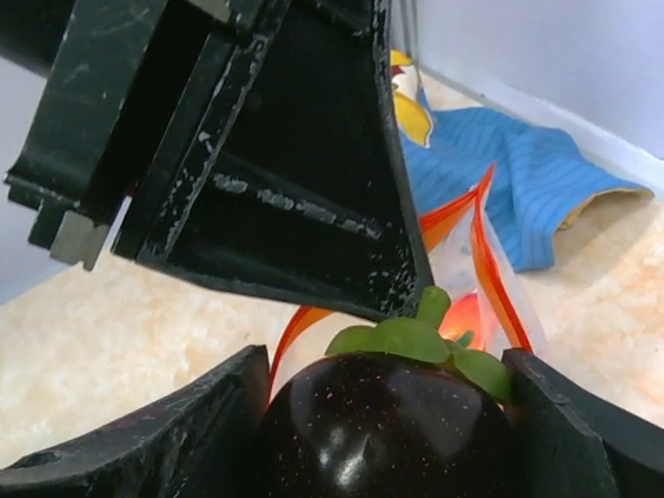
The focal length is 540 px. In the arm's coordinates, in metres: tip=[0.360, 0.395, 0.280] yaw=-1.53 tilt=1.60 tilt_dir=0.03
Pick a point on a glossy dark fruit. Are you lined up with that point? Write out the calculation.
Glossy dark fruit: pixel (387, 493)
Spot straight below the gripper: (386, 363)
Error right in the picture ≈ 0.003 m
Error up in the picture ≈ -0.046 m
Picture right, in the arm's axes = (cos(yaw), sin(yaw)) = (cos(-1.53), sin(-1.53)) = (0.041, -0.999)
Picture up, in the arm's axes = (-sin(yaw), cos(yaw)) = (0.999, 0.041)
Move = error right * picture right + error up * picture up = 0.003 * (0.041, -0.999) + (-0.046) * (0.999, 0.041) = (-0.046, -0.005) m
Goal = tip + move = (0.360, 0.395) + (-0.046, -0.005) = (0.314, 0.390) m
Length of the move = sqrt((-0.046)^2 + (-0.005)^2) = 0.046 m
Lined up (within 0.02 m)? 0.046 >= 0.02, so no
